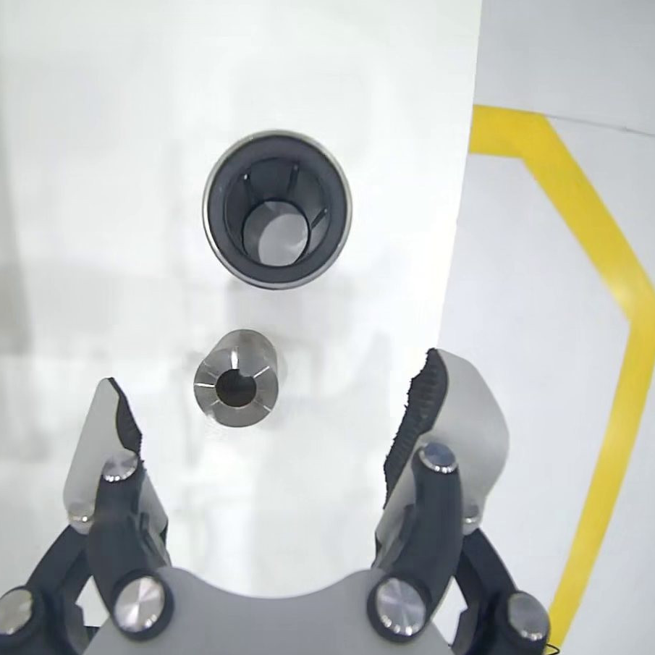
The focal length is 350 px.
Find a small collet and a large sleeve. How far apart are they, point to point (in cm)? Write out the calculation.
Small collet: at (233, 389), depth ≈ 15.4 cm
Large sleeve: at (278, 210), depth ≈ 17.8 cm
Gap across the image ≈ 9.3 cm
Depth gap = 17.8 − 15.4 = 2.4 cm
Distance = √(gap across the image² + depth gap²) = √(9.3² + 2.4²) = 9.6 cm
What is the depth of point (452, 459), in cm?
8.0
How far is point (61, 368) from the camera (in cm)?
20.0
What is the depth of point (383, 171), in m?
0.172
